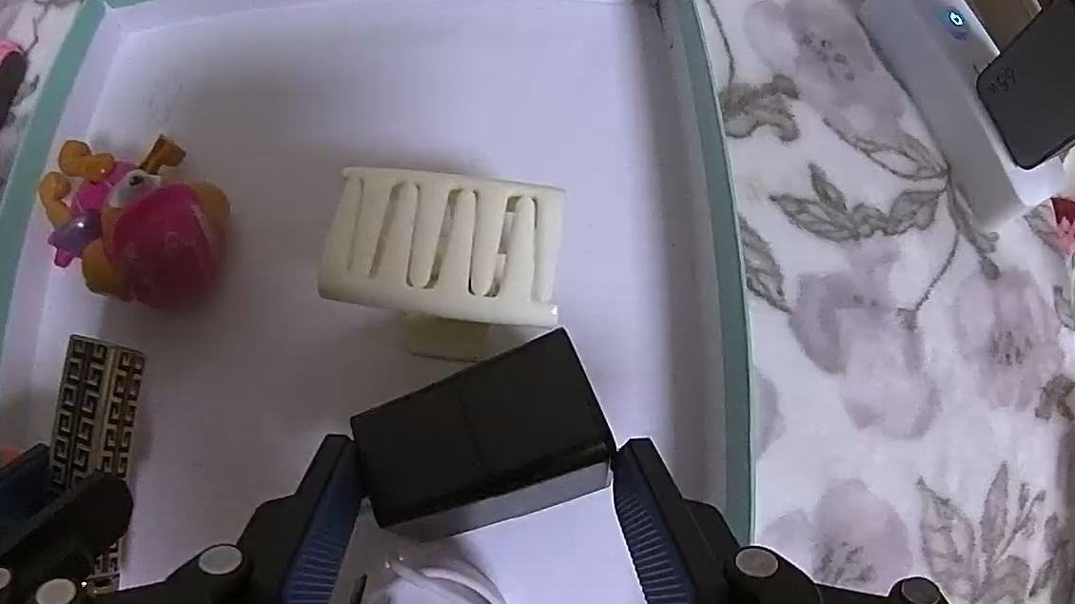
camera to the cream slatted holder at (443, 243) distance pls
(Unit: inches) around 4.8 in
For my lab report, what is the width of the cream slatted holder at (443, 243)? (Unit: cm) around 3.2 cm
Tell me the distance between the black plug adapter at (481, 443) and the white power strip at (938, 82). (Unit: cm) around 22.7 cm
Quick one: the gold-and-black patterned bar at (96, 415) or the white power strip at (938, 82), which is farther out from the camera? the white power strip
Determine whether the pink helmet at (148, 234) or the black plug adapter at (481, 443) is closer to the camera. the black plug adapter
